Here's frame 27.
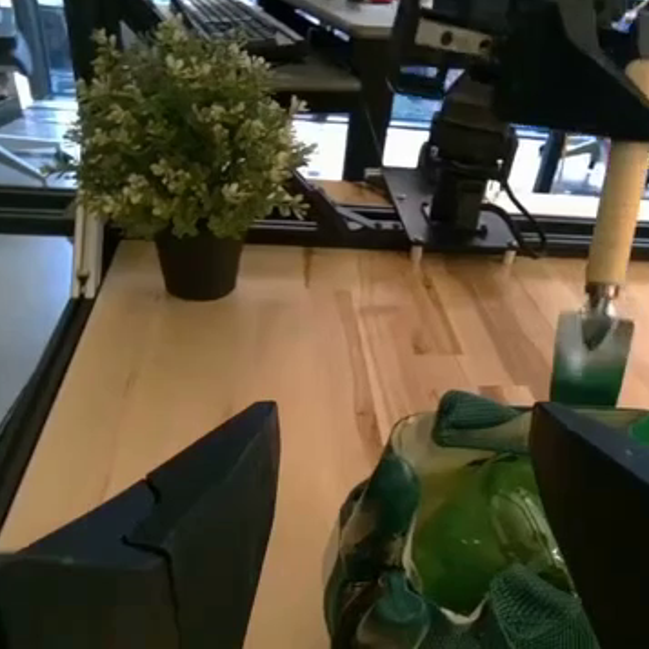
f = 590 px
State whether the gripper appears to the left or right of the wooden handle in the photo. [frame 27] left
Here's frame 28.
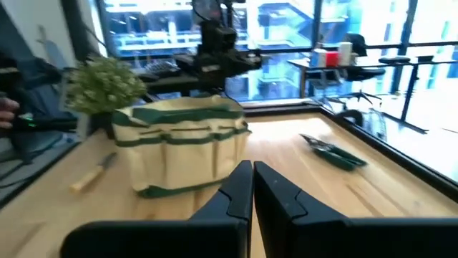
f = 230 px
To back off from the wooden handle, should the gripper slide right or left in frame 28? right
